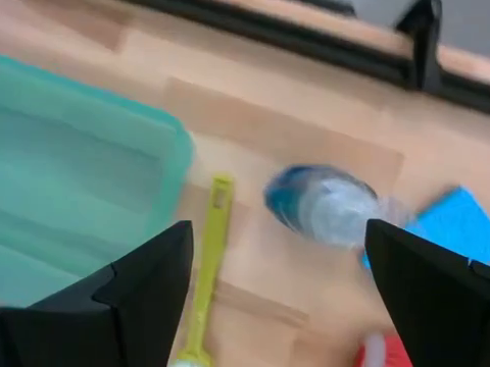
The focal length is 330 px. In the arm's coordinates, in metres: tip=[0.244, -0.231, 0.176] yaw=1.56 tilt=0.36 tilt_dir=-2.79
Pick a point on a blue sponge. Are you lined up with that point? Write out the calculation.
Blue sponge: pixel (454, 223)
Where the gripper would land: (297, 198)
Gap right in the picture ≈ 0.129 m
Gap up in the picture ≈ -0.020 m
Picture right, in the arm's axes = (cos(yaw), sin(yaw)) = (cos(1.56), sin(1.56)) = (0.011, 1.000)
Picture up, in the arm's axes = (-sin(yaw), cos(yaw)) = (-1.000, 0.011)
Move = gap right × picture right + gap up × picture up = 0.129 × (0.011, 1.000) + (-0.020) × (-1.000, 0.011) = (0.021, 0.129) m
Goal = tip + move = (0.244, -0.231) + (0.021, 0.129) = (0.265, -0.102) m
Distance to move = √(0.021² + 0.129²) = 0.131 m
Lined up (within 0.02 m)? 0.131 ≥ 0.02, so no
